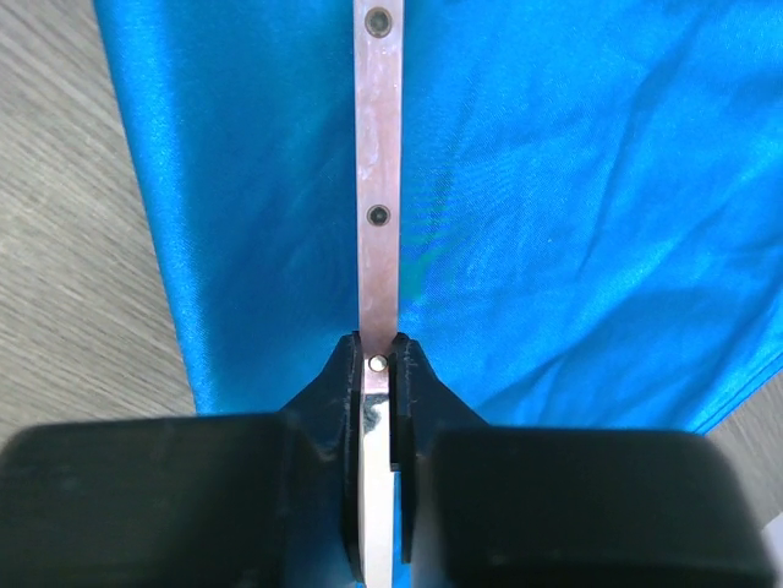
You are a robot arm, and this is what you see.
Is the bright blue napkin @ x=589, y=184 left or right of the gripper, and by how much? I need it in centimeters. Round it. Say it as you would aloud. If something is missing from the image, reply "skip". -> Seven centimetres to the right.
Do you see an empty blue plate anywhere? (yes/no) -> No.
